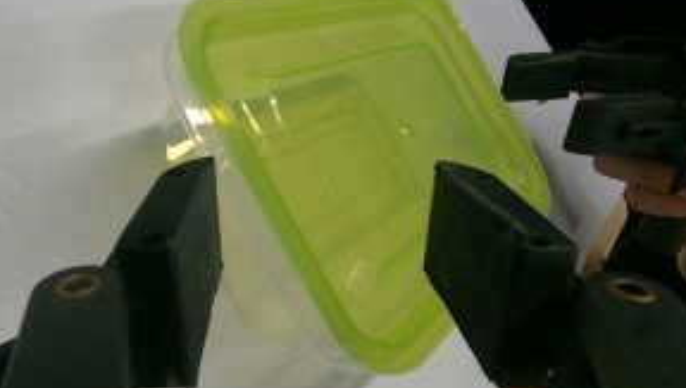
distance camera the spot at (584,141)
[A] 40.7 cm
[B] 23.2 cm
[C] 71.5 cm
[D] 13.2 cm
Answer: [B] 23.2 cm
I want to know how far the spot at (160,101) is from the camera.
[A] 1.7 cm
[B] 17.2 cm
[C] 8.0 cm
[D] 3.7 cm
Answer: [B] 17.2 cm
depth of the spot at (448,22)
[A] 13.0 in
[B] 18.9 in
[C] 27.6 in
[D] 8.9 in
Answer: [D] 8.9 in
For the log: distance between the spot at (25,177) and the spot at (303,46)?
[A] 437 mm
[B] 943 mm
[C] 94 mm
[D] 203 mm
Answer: [C] 94 mm
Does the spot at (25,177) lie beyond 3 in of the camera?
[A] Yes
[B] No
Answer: [A] Yes
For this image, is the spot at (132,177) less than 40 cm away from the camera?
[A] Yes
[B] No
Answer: [A] Yes
